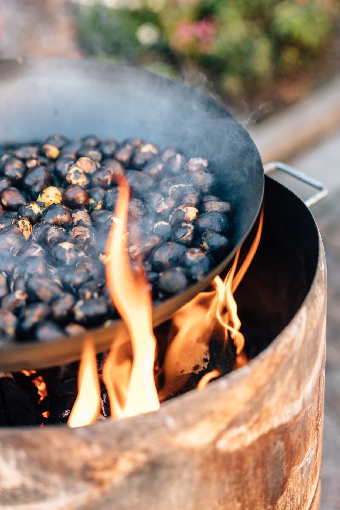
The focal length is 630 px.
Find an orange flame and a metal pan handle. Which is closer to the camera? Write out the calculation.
Orange flame: pixel (133, 318), depth ≈ 47.2 cm
Metal pan handle: pixel (302, 178), depth ≈ 66.6 cm
Comparison: 47.2 < 66.6
Closer to the camera: orange flame
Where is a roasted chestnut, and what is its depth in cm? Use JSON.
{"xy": [213, 223], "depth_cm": 56.1}
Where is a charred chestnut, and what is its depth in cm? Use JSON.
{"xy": [43, 289], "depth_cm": 50.4}
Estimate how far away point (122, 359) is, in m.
0.62
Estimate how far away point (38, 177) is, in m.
0.64
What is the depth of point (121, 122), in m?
0.71
